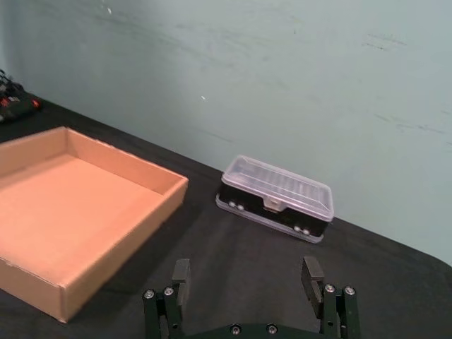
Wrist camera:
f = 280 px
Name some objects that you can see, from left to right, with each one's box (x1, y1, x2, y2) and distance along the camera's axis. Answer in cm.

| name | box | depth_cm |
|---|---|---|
| brown cardboard box | [0, 128, 188, 322] | 31.4 |
| black electronic device | [0, 69, 41, 123] | 45.8 |
| clear plastic box | [217, 155, 334, 242] | 35.8 |

